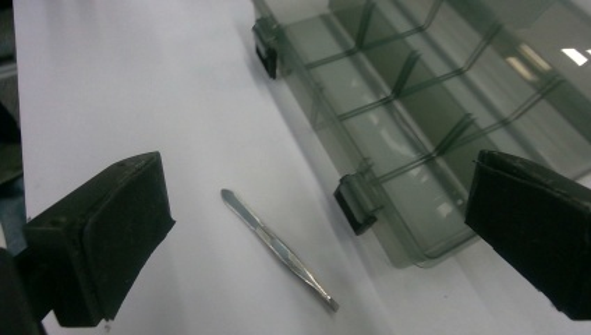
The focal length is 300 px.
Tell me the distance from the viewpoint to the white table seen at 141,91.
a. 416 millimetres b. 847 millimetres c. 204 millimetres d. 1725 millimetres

c

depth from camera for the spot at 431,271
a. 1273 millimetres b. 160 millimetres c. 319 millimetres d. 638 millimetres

b

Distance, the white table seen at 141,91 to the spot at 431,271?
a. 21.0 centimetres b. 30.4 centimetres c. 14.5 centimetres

a

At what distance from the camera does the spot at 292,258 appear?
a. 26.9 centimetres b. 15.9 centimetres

b

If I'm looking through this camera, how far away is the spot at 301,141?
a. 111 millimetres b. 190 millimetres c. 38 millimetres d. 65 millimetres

b

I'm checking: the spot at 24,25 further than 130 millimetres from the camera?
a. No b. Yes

b

